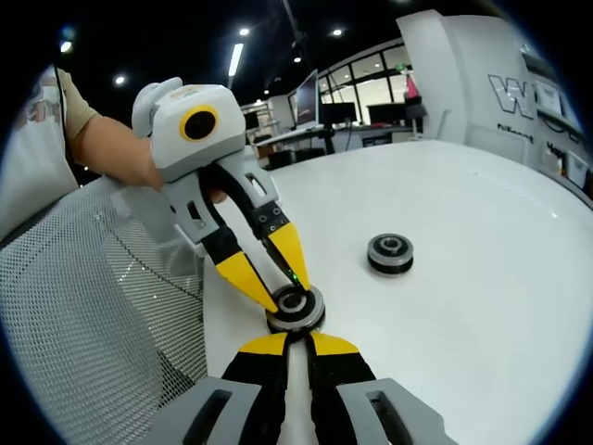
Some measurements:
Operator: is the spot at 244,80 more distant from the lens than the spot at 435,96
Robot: yes
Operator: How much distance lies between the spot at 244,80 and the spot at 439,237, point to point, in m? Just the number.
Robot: 4.66
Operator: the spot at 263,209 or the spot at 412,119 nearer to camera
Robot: spot at 263,209
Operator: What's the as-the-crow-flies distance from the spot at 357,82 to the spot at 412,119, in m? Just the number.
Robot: 2.04
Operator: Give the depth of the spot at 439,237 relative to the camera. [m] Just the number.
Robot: 0.18
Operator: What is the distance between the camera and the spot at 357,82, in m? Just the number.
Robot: 2.87
